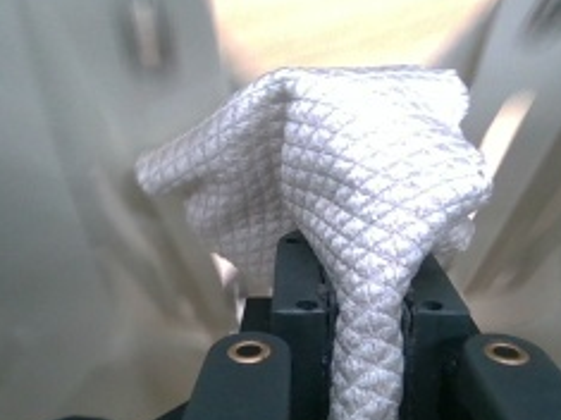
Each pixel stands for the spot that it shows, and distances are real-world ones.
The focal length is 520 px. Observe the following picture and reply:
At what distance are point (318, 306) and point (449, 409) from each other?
25 mm

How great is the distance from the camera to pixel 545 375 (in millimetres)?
66

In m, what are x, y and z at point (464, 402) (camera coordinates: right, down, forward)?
(0.025, 0.027, 0.069)

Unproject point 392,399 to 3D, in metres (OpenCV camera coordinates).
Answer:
(0.018, 0.031, 0.081)

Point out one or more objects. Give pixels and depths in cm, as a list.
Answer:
- white cloth (352,156): 9.2 cm

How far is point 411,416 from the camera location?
0.080 metres

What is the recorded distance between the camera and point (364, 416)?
0.080 metres

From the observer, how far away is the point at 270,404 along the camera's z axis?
6.2 centimetres

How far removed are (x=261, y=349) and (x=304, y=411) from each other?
1.6 centimetres

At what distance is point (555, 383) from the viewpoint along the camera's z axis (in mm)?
64

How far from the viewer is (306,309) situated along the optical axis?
0.083m

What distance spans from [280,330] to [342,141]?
0.116 feet

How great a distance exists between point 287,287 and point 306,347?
0.011 m

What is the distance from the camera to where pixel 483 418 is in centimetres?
6.3

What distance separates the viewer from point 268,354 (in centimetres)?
7.3
